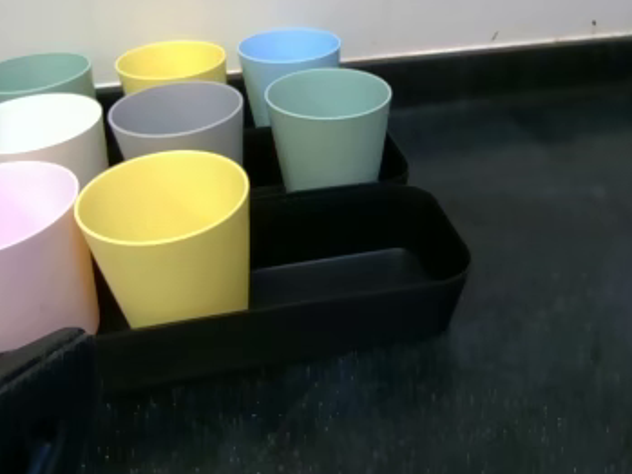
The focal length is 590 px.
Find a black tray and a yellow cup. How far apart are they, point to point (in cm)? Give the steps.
Black tray: at (361, 259), depth ≈ 34.6 cm
Yellow cup: at (163, 208), depth ≈ 28.6 cm
Gap in the image plane ≈ 10.3 cm
Depth gap = 34.6 - 28.6 = 6.0 cm
Distance = √(gap in the image plane² + depth gap²) = √(10.3² + 6.0²) = 11.9 cm
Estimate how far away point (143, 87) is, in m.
0.37
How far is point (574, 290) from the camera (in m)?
0.32
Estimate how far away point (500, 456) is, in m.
0.24
